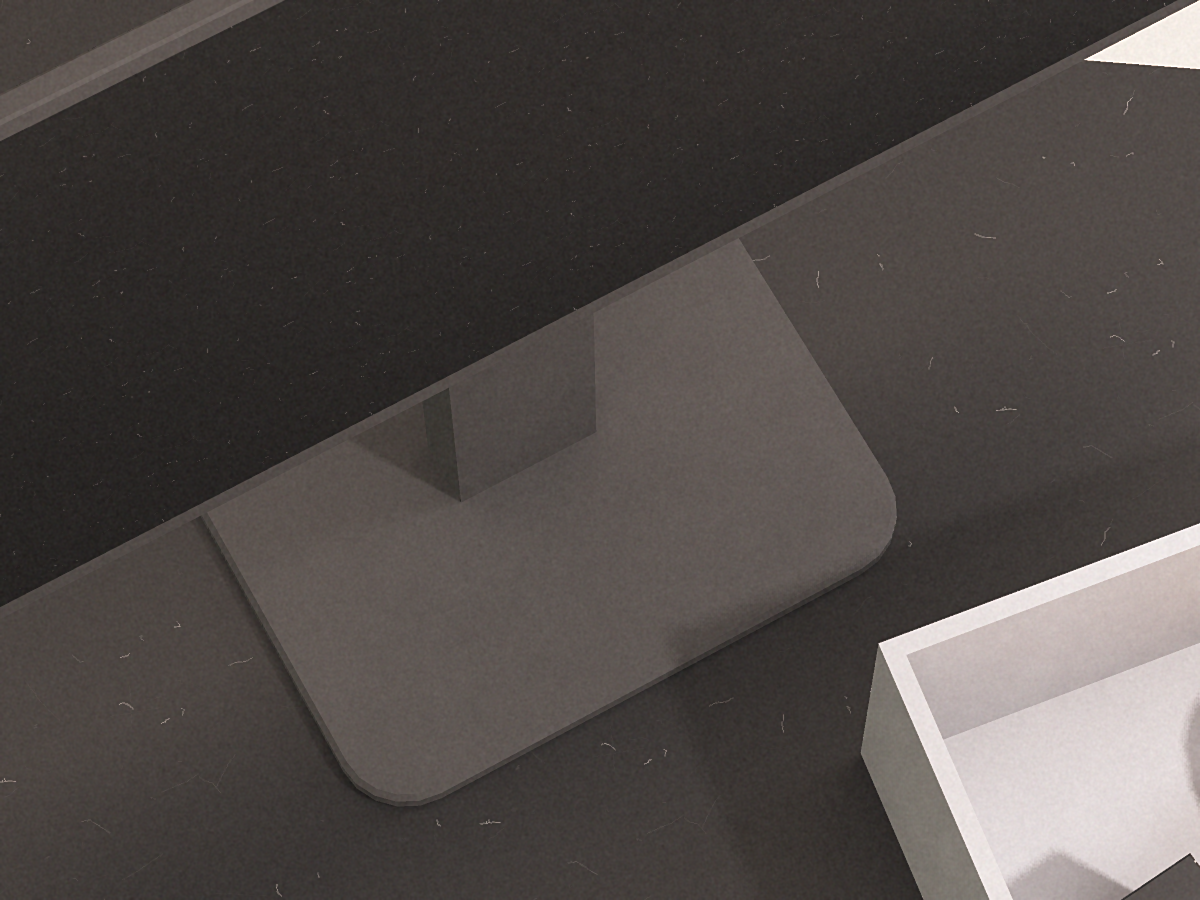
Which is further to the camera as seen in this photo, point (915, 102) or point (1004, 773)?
point (1004, 773)

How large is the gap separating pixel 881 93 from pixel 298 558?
0.954 ft

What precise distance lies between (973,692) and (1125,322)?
17.5 centimetres

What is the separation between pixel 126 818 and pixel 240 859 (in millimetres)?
43

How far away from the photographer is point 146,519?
4.564ft

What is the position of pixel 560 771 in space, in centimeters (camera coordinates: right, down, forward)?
(-1.4, 11.2, 153.3)

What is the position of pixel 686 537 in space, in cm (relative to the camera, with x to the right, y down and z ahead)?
(3.1, 3.1, 155.3)

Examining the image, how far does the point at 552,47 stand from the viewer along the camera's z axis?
4.076 ft

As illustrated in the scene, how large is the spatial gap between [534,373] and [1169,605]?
9.02 inches

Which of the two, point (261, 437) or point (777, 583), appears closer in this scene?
point (261, 437)

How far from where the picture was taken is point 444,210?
4.272 ft

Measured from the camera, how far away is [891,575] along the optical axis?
1.558 m

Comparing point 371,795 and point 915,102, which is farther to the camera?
point 371,795

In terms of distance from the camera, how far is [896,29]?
4.467 feet

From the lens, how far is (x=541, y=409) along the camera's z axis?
151.9 centimetres

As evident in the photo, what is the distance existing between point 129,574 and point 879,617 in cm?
26.7

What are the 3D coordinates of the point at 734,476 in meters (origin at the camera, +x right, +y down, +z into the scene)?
(0.048, 0.009, 1.561)

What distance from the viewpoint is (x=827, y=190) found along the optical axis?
57.16 inches

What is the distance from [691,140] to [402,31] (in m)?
0.189

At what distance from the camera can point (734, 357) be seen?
1.578 metres

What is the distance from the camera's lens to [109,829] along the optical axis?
1527 mm
